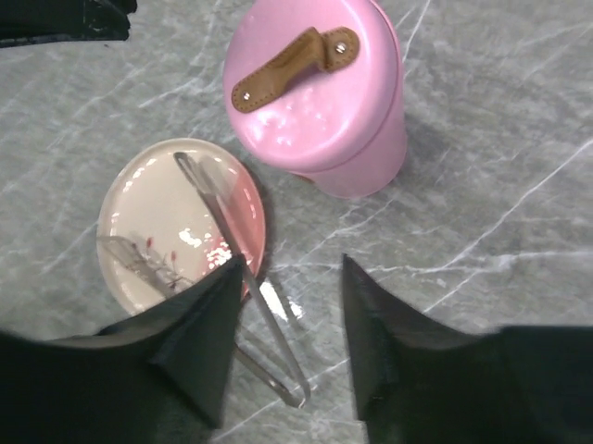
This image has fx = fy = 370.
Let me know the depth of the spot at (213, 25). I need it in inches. Somewhere near 16.5 in.
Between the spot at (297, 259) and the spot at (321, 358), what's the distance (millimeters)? Looks like 99 mm.
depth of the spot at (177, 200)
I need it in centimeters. 40.3 cm, roughly.
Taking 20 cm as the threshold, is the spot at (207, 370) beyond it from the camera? no
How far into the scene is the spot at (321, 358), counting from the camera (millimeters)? That's 352 mm.
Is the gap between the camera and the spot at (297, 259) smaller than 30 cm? no
